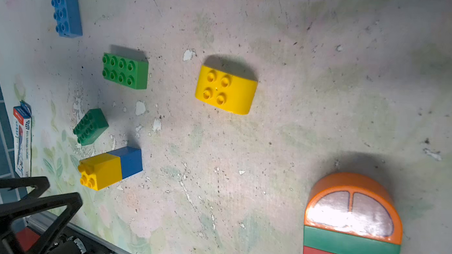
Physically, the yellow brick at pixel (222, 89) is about 2.3 in in length.
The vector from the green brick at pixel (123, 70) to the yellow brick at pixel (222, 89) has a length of 5.5 in.
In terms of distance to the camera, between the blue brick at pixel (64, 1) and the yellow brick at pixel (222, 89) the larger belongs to the blue brick.
